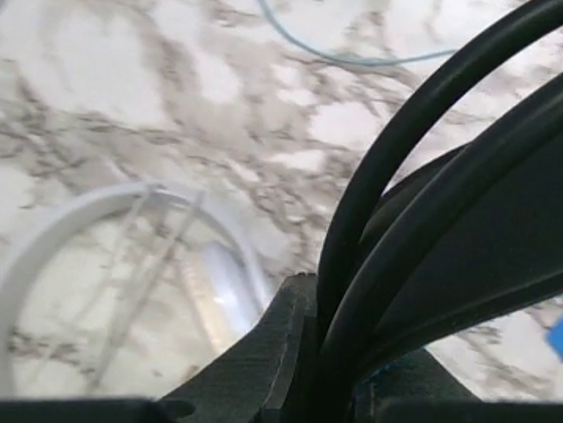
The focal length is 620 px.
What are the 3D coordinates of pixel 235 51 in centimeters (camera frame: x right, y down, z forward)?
(-3.3, -12.1, 47.7)

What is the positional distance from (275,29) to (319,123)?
3.28 inches

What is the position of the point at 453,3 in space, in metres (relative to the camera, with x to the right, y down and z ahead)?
(0.140, -0.170, 0.491)

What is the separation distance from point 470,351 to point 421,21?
10.25 inches

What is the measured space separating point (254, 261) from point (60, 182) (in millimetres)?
165

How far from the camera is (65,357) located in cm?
42.6

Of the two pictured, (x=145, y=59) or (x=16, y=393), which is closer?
(x=16, y=393)

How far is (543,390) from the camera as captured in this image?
423 mm

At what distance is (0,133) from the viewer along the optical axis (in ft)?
1.509

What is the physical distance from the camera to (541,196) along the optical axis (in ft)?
0.287

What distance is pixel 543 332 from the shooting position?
43.2cm

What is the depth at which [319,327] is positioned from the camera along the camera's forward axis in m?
0.109

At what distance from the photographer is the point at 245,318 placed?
359mm

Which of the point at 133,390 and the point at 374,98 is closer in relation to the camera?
the point at 133,390

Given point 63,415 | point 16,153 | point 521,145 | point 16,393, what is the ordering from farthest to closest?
point 16,153 → point 16,393 → point 521,145 → point 63,415

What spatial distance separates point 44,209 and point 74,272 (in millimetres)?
49

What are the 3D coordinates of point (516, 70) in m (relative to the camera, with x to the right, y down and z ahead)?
(0.189, -0.114, 0.478)

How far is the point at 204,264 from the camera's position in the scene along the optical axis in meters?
0.371

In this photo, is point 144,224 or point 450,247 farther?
point 144,224

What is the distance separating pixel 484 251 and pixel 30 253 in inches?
15.24

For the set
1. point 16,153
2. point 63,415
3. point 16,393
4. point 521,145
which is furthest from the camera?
point 16,153

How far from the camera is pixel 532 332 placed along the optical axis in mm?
432

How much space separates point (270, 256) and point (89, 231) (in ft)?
0.409
